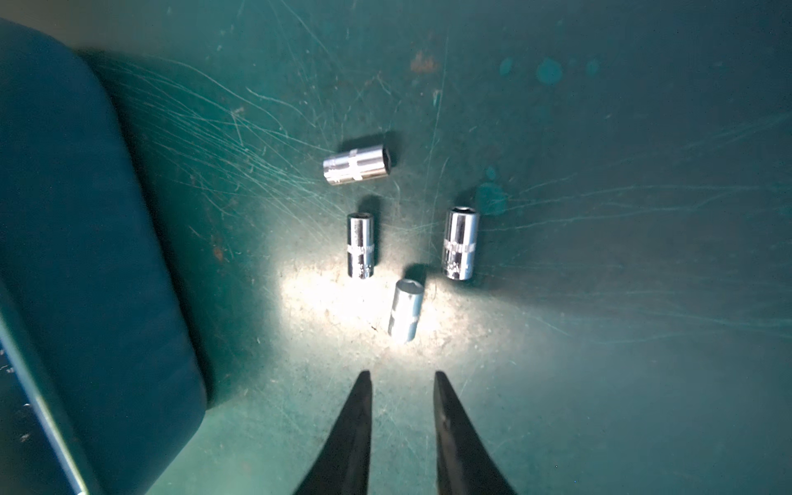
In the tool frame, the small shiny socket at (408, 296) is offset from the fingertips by 0.2 inches right, 0.6 inches up and 1.3 inches forward.
